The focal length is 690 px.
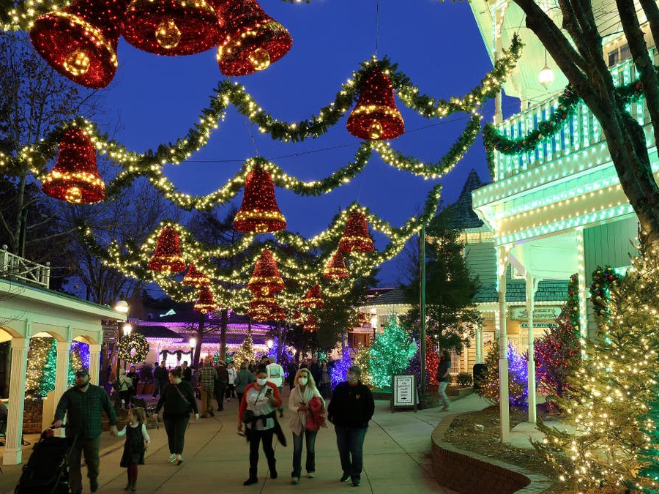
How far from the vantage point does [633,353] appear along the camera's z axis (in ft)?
20.6

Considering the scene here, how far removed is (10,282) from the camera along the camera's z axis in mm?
12694

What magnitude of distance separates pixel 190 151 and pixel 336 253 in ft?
32.4

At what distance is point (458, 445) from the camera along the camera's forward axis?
1123 cm

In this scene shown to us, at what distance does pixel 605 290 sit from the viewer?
12495 millimetres

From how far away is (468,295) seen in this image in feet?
107

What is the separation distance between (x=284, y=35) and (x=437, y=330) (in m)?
28.5

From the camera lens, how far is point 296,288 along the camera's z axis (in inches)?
1662

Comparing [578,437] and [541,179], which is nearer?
[578,437]

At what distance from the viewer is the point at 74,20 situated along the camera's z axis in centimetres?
419

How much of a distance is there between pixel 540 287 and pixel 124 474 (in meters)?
24.0

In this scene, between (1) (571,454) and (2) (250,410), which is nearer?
(1) (571,454)

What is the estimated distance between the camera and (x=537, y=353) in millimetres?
17744

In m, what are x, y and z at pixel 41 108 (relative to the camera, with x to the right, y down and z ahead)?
(-10.24, -4.92, 24.39)

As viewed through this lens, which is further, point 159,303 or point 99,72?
point 159,303

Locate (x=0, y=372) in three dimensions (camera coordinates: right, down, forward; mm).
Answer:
(-14546, 5535, 30328)

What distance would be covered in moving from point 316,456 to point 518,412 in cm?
625

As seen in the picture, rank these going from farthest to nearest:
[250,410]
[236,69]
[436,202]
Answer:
1. [436,202]
2. [250,410]
3. [236,69]

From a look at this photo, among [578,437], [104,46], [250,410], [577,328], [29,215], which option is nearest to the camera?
[104,46]

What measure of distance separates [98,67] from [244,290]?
3174 centimetres

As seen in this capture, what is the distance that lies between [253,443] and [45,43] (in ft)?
25.5

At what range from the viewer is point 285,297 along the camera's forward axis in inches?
1499

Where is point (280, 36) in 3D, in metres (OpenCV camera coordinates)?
(-0.35, -1.52, 4.95)
